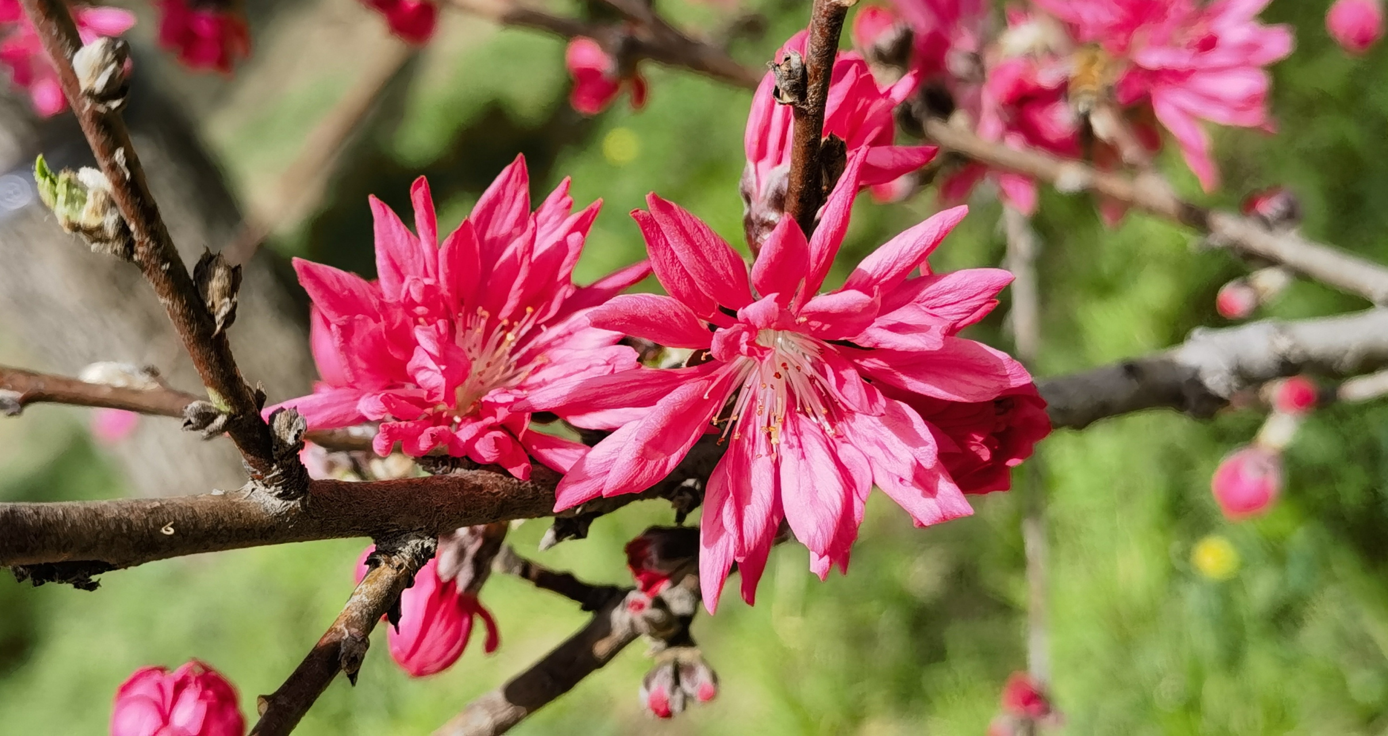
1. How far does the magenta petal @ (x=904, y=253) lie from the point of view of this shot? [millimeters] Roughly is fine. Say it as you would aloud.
eighty-four millimetres
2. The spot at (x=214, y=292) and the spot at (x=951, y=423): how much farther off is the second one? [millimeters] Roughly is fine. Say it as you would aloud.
twenty-two millimetres
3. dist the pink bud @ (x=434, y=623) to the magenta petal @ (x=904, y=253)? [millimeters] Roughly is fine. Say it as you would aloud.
sixty-one millimetres
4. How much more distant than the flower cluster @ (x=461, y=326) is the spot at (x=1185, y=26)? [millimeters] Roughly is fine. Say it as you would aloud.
fifty-one millimetres
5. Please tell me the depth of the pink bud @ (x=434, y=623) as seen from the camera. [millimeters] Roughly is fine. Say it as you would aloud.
one hundred seven millimetres
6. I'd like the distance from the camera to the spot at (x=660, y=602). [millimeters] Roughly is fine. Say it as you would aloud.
one hundred three millimetres
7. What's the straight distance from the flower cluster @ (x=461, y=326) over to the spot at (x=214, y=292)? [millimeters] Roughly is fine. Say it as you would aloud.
thirty-six millimetres
